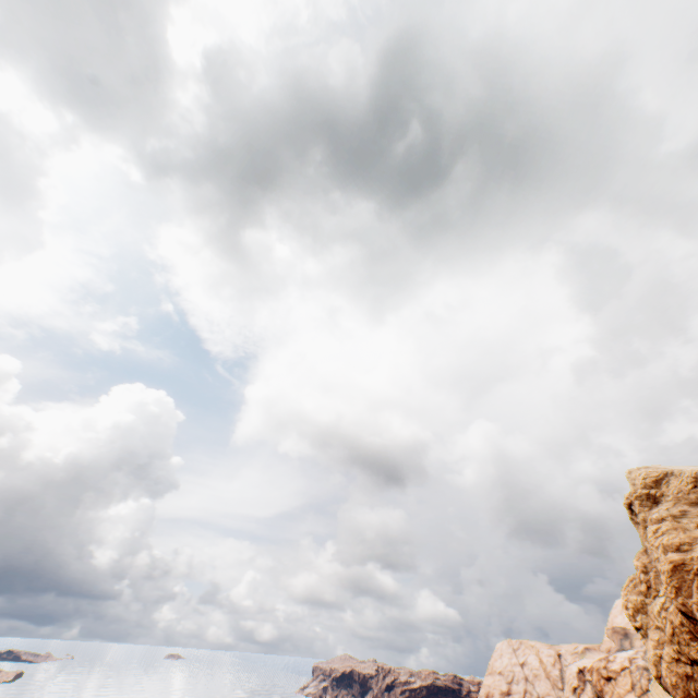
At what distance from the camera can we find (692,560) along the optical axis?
984 inches

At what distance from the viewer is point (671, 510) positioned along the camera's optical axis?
3403cm

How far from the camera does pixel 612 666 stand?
79.7 metres

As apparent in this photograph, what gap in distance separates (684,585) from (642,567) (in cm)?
711

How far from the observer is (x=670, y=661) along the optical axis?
25.0 meters

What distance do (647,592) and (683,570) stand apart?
6550mm

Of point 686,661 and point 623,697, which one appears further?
point 623,697

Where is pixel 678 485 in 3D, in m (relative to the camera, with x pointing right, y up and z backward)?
(33.23, -13.79, -35.16)

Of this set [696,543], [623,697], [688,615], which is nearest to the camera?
[688,615]

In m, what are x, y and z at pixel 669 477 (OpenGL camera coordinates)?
(33.48, -13.40, -36.50)

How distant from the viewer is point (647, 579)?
29.9 meters

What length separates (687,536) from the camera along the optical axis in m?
29.1

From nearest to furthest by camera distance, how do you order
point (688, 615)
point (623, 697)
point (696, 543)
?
point (688, 615) < point (696, 543) < point (623, 697)

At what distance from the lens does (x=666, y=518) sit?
33.9 metres

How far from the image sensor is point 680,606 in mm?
24500

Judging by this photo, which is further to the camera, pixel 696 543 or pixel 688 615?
pixel 696 543

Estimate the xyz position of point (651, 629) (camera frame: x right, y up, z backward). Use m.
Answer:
(24.25, -22.51, -27.97)

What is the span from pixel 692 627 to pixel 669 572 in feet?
10.8

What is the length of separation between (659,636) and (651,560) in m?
6.05

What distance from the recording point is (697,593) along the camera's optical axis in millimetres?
23953

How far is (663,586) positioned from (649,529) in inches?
316

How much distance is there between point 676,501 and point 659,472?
3539 millimetres

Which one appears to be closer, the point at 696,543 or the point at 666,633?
the point at 666,633
